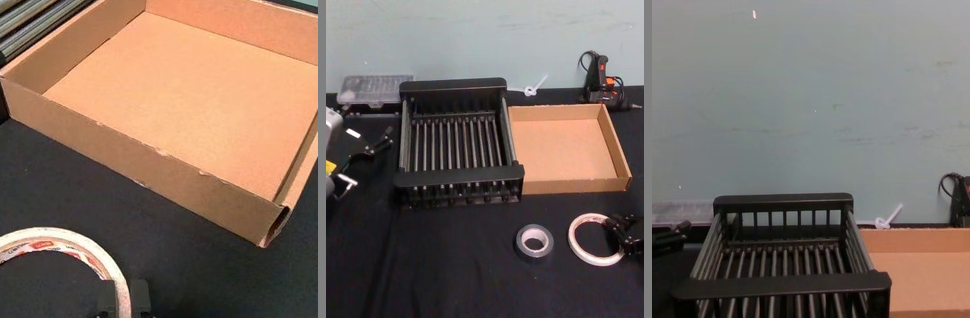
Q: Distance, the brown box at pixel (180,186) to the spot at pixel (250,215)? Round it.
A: About 4 centimeters
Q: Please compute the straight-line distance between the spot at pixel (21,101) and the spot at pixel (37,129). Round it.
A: About 2 centimeters
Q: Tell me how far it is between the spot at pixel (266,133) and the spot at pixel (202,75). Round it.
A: About 8 centimeters
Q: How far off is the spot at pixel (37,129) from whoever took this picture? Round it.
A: About 25 centimeters
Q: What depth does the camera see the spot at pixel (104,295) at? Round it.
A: About 16 centimeters
